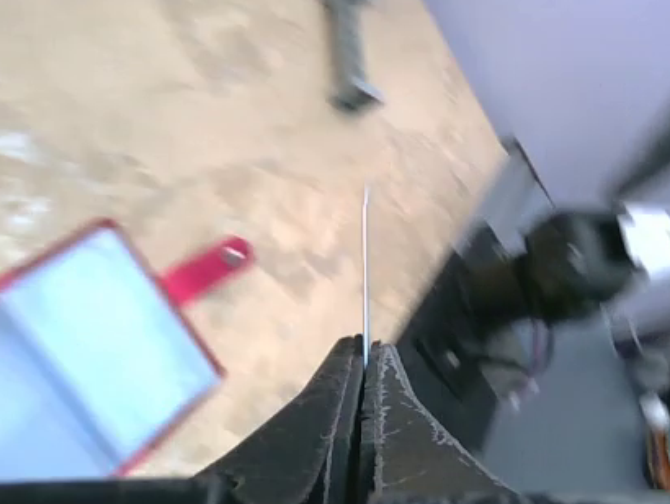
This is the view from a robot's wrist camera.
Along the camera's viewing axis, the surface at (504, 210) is 693 millimeters out.
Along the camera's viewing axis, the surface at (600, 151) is 737 millimeters out.
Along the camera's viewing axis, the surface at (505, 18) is 703 millimeters out.
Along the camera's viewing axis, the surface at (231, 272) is 362 millimeters out.
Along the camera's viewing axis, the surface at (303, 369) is 408 millimeters out.
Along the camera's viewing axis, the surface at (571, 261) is 461 millimeters out.
